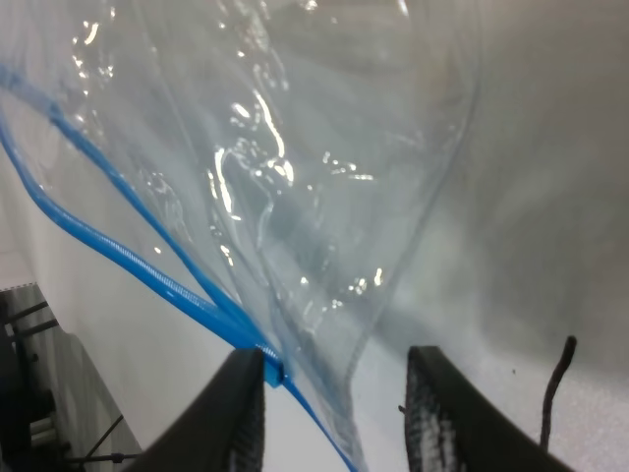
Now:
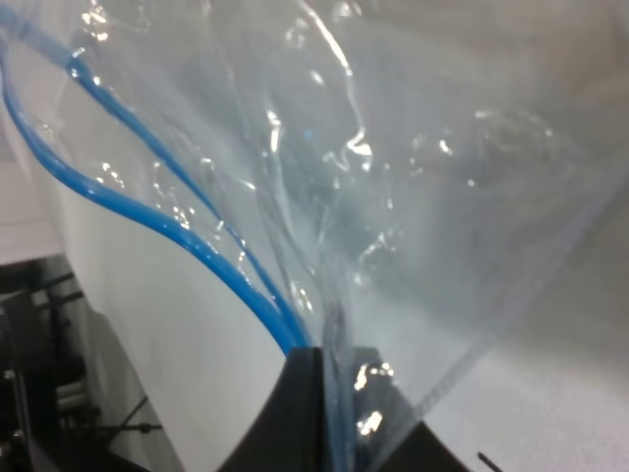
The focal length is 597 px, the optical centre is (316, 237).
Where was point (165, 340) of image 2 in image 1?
[137, 350]
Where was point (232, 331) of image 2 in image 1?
[199, 333]
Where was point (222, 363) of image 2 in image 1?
[191, 364]
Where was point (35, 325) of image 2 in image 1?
[7, 350]
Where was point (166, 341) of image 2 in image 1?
[138, 351]
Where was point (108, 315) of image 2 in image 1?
[80, 333]
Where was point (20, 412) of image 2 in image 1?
out of view
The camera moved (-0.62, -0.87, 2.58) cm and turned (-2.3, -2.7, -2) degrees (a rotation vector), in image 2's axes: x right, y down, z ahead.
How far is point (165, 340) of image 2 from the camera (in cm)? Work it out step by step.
Match in image 1: (137, 350)
Lens distortion: small
Without the rotation = (137, 350) rotated by (2.3, 2.7, 2) degrees = (165, 318)
Parallax in y = 318 - 340 = -22 px
Pixels from centre = 318 - 237 = 81 px
Depth = (focal length × move down - pixels from centre × move ahead) / parallax = (597 × (-0.87) - 81 × 2.58) / (-22) = (-519.39 - 208.98) / (-22) = -728.37 / (-22) = 33.1 cm
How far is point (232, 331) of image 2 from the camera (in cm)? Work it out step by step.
Match in image 1: (199, 333)
Lens distortion: small
Without the rotation = (199, 333) rotated by (2.3, 2.7, 2) degrees = (226, 304)
Parallax in y = 304 - 331 = -27 px
Pixels from centre = 304 - 237 = 67 px
Depth = (focal length × move down - pixels from centre × move ahead) / parallax = (597 × (-0.87) - 67 × 2.58) / (-27) = (-519.39 - 172.86) / (-27) = -692.25 / (-27) = 25.6 cm
